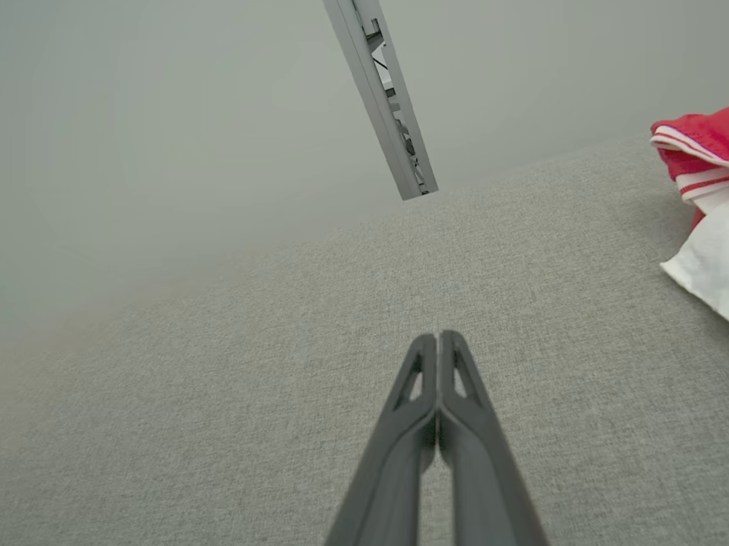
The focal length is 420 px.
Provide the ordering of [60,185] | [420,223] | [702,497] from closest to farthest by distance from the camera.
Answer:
1. [702,497]
2. [420,223]
3. [60,185]

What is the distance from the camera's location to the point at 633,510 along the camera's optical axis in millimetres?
124

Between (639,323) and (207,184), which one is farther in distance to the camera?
(207,184)

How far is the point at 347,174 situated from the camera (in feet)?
2.36

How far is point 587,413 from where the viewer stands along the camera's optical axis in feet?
0.51

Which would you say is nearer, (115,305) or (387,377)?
(387,377)

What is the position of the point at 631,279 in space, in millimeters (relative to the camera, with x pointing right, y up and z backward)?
(141, -2, -204)

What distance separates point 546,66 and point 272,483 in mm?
636

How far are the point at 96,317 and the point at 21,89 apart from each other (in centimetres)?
44.8

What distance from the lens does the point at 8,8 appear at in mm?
652

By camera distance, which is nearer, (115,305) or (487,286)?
(487,286)

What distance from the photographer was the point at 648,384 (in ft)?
0.51

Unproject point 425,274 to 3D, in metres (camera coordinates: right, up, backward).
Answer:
(0.041, -0.001, -0.281)

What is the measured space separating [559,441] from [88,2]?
78.8 cm

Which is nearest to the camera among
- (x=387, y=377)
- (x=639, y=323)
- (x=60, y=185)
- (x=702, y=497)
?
(x=702, y=497)

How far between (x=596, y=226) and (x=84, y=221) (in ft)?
2.84

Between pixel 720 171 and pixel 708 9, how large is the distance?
525mm

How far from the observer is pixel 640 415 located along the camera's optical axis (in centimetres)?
14.6

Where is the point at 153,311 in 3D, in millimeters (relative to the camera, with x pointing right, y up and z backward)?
(-200, -38, -430)

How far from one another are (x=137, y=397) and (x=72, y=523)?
0.09 meters

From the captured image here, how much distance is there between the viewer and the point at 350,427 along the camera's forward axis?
0.20m

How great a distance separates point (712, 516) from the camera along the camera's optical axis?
112 millimetres

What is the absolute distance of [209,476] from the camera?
0.703ft
